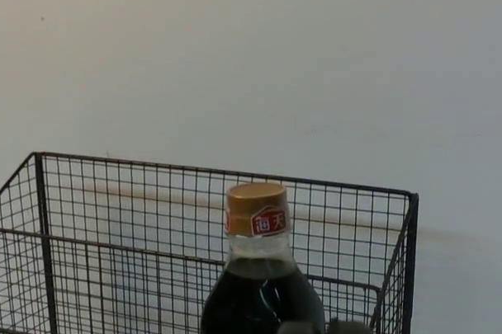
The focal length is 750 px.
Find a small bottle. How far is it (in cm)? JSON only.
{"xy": [263, 296], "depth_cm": 39.9}
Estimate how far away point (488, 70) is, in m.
0.576
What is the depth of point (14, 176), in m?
0.702
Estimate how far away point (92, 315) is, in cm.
77.7
